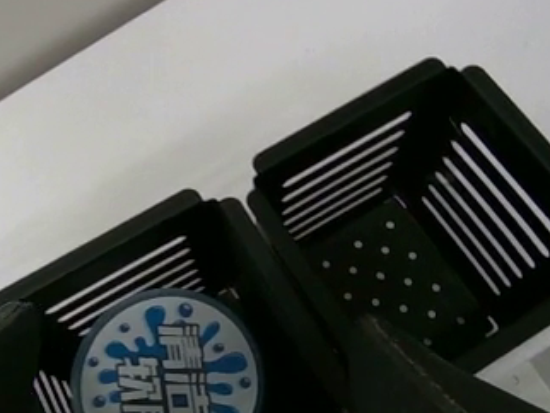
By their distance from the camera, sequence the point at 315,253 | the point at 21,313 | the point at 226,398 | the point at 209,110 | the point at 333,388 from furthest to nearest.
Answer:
the point at 209,110
the point at 315,253
the point at 226,398
the point at 333,388
the point at 21,313

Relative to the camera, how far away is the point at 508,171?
22.0 cm

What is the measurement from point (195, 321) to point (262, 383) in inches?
1.18

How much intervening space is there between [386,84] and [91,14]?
0.184m

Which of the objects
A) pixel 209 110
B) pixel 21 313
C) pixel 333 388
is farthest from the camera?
pixel 209 110

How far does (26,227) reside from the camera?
0.308 m

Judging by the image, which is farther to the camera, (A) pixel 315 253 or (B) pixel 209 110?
(B) pixel 209 110

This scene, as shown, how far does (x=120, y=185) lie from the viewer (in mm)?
316

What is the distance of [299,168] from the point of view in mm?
217

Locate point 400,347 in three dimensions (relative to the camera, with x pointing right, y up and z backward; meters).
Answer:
(0.022, -0.025, -0.117)

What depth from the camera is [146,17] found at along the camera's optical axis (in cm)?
35.0

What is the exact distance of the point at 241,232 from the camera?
0.649ft

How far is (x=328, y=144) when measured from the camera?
0.215m

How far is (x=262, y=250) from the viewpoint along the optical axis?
196 millimetres

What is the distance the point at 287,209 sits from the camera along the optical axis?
0.808 feet

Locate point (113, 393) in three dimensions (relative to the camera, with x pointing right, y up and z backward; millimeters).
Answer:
(-52, -61, -211)

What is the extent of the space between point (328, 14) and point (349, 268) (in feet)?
0.442

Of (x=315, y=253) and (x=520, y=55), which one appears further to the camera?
(x=520, y=55)

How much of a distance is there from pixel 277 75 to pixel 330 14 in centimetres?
4.4

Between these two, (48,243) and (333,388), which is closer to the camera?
(333,388)

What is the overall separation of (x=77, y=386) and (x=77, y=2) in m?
0.194

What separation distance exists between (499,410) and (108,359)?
153 mm

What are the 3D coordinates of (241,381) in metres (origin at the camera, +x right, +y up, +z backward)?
(-0.011, -0.057, -0.214)
